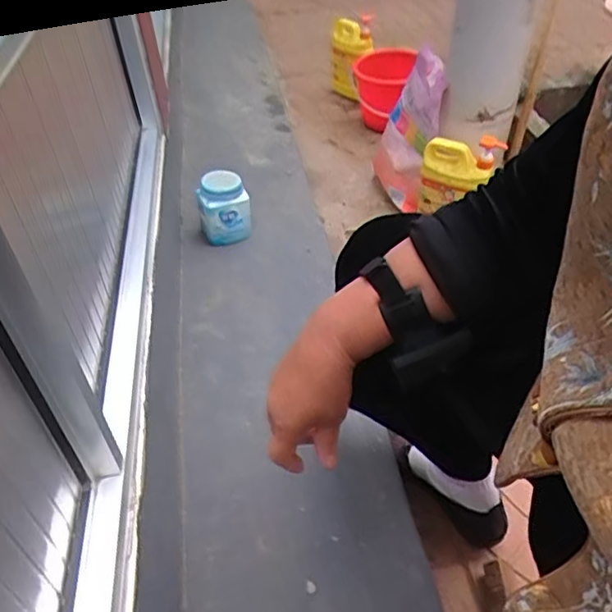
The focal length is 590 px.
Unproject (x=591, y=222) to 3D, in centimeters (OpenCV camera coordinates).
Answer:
(14.0, -4.1, 28.7)

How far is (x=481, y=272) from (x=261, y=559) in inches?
16.84

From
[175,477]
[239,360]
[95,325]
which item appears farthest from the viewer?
[239,360]

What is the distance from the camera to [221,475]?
0.763 meters

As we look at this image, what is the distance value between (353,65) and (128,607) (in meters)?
2.024

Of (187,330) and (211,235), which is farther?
(211,235)

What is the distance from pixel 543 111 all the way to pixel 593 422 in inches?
68.37

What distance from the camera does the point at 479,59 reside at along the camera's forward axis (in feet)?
4.279

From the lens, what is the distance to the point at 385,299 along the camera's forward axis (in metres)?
0.468

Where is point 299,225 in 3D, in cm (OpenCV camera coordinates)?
(-1.5, -19.6, 142.5)

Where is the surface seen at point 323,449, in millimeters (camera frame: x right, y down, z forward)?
(16, 126, 519)

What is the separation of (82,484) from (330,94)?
2197mm

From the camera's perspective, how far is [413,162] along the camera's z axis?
1.520 meters

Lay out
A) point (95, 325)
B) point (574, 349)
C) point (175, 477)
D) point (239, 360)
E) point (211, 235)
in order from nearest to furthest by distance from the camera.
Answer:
point (574, 349), point (95, 325), point (175, 477), point (239, 360), point (211, 235)

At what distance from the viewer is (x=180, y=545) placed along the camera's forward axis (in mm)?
679

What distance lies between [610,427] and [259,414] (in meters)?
0.635

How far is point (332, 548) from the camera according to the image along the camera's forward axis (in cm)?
68.5

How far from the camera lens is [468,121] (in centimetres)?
133.1

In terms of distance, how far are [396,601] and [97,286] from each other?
0.498 metres

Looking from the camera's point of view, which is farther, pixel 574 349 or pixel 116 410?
pixel 116 410

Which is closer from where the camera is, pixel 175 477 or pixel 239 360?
pixel 175 477

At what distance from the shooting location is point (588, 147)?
0.281 meters

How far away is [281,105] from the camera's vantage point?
6.686 feet
